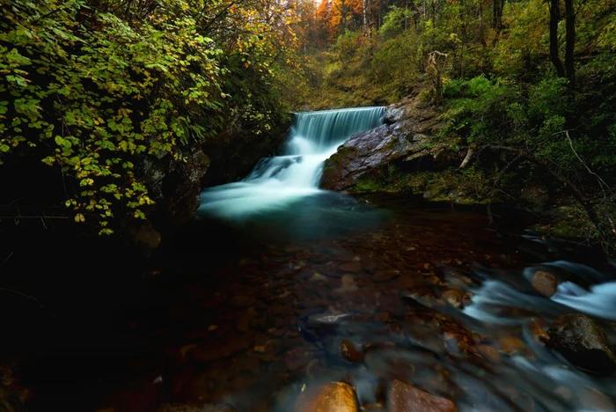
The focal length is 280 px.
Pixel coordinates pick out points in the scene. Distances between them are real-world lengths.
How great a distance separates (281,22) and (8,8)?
5611 mm

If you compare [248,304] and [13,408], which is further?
[248,304]

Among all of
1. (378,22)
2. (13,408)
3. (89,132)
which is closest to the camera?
(13,408)

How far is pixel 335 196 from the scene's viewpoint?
376 inches

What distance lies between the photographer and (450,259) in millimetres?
4586

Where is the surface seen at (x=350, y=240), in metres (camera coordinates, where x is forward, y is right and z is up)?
(5.67, 0.85, -0.70)

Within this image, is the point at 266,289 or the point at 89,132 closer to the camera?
the point at 89,132

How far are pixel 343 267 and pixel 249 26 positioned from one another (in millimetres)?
4684

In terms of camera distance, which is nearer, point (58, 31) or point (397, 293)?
point (58, 31)

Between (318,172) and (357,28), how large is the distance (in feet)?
76.3

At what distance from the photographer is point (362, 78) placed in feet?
66.6

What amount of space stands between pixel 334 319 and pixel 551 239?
14.8 feet

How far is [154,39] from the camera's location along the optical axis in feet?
8.93

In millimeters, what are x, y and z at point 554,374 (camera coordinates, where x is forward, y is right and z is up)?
(2523, 2198, -1501)

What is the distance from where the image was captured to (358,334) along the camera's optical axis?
3.09 metres

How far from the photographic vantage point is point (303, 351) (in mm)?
2861

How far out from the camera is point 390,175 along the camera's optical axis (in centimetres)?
974

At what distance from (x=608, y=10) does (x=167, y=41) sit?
8636 mm

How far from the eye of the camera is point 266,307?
3578 millimetres

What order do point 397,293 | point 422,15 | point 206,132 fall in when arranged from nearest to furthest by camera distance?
point 397,293 < point 206,132 < point 422,15

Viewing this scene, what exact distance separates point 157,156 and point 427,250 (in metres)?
4.82

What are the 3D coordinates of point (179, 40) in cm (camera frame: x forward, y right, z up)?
(313, -141, 183)

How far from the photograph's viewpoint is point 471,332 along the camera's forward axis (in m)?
3.05
